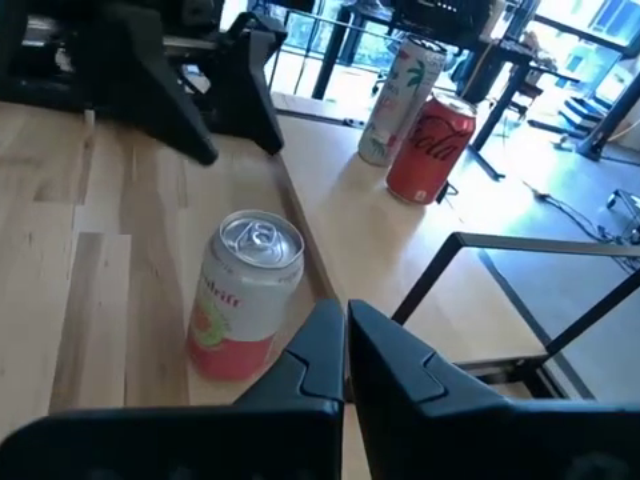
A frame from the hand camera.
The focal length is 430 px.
Reading the photo row by row from the top, which of the red can at (x=436, y=140) or the tall white can at (x=419, y=62) would you reach first?
Answer:
The tall white can.
Were the photo reflected across its horizontal midline, where would the red can at (x=436, y=140) end up, right or left?
Answer:
Right.
Which of the red can at (x=436, y=140) or the tall white can at (x=419, y=62) survives longer if the picture is cropped downward from its top?
Answer:
The red can.
